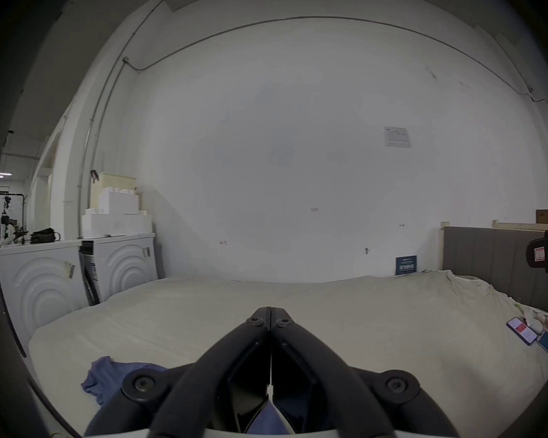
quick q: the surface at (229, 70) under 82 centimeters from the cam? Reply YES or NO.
NO
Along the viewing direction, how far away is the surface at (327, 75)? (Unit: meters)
1.143 meters from the camera.
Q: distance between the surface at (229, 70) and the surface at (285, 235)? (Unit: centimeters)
approx 157.5 centimeters
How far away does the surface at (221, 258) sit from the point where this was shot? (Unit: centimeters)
Its depth is about 126.3 centimeters.
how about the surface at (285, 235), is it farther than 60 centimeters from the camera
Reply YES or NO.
YES
